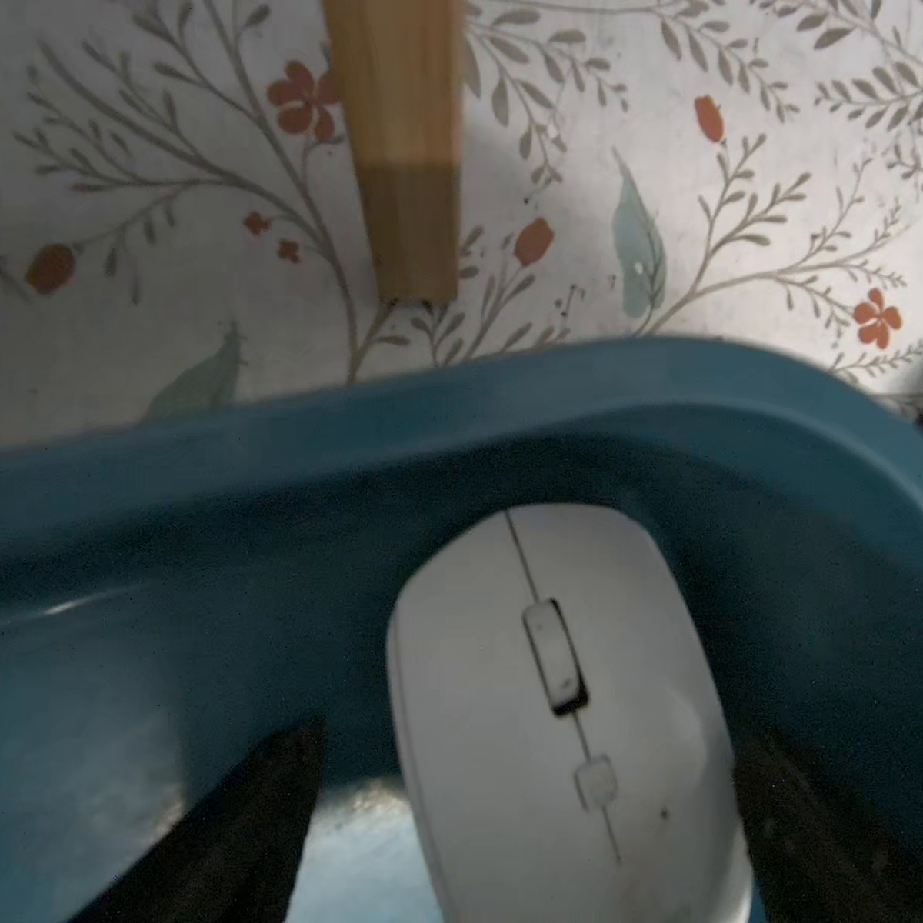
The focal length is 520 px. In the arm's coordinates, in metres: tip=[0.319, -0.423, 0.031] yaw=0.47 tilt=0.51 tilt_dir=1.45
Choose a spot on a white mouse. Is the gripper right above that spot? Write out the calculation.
White mouse: at (561, 735)
Where the gripper would land: (518, 753)
Gap right in the picture ≈ 0.004 m
Gap up in the picture ≈ 0.009 m
Picture right, in the arm's axes = (cos(yaw), sin(yaw)) = (cos(0.47), sin(0.47)) = (0.892, 0.453)
Picture up, in the arm's axes = (-sin(yaw), cos(yaw)) = (-0.453, 0.892)
Move = gap right × picture right + gap up × picture up = 0.004 × (0.892, 0.453) + 0.009 × (-0.453, 0.892) = (-0.001, 0.010) m
Goal = tip + move = (0.319, -0.423) + (-0.001, 0.010) = (0.318, -0.413) m
Distance to move = √((-0.001)² + 0.010²) = 0.010 m
Lined up (within 0.02 m)? 0.010 < 0.02, so yes
